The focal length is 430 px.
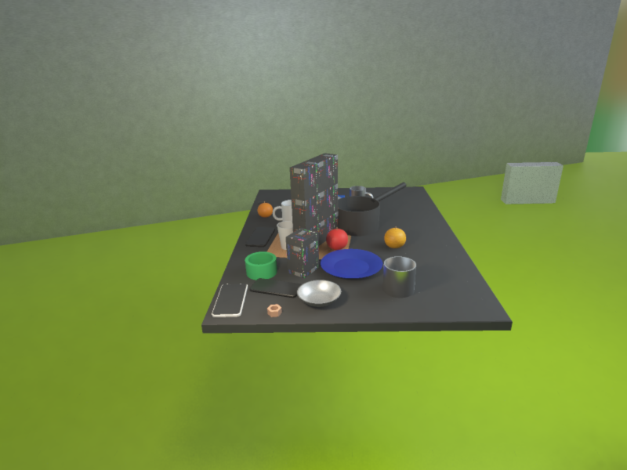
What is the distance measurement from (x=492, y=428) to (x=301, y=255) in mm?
1226

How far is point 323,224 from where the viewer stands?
1500mm

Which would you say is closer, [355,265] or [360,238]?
[355,265]

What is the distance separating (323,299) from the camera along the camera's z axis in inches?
46.94

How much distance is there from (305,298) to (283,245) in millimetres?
329

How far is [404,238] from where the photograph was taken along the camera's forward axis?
144.4cm

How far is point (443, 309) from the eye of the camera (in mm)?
1142

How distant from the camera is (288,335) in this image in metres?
2.444

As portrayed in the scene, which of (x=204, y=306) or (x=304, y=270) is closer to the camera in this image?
(x=304, y=270)

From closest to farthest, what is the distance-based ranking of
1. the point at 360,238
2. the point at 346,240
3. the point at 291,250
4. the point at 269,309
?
the point at 269,309
the point at 291,250
the point at 346,240
the point at 360,238

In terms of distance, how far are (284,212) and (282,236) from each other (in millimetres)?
213

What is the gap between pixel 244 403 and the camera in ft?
6.548

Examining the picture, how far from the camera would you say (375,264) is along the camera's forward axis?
4.434 feet

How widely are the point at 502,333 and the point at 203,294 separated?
1.840 meters

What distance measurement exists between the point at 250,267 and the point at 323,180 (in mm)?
383

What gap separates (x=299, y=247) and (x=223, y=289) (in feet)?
0.819

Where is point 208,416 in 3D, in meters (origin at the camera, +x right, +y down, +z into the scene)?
(-0.467, 0.810, 1.935)

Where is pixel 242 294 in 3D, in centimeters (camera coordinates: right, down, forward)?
(-19.9, 16.8, 121.8)

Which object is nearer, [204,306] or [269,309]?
[269,309]

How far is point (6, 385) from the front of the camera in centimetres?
215.2

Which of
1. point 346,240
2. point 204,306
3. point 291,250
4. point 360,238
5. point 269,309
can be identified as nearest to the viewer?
point 269,309

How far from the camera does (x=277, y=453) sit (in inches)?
69.02

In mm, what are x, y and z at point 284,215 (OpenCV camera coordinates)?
(-113, -77, 1661)
